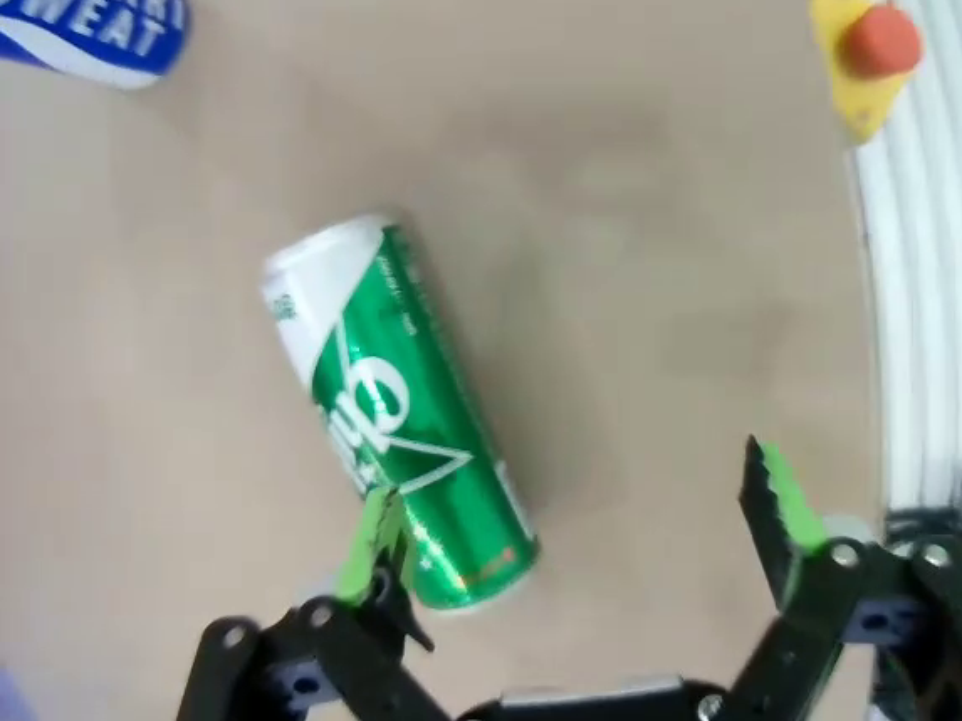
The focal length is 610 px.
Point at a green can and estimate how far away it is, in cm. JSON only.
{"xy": [402, 414], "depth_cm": 18.2}
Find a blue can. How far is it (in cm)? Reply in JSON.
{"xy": [93, 19], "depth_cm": 15.5}
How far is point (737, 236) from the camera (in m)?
0.220
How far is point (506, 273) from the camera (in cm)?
22.6
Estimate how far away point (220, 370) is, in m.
0.235
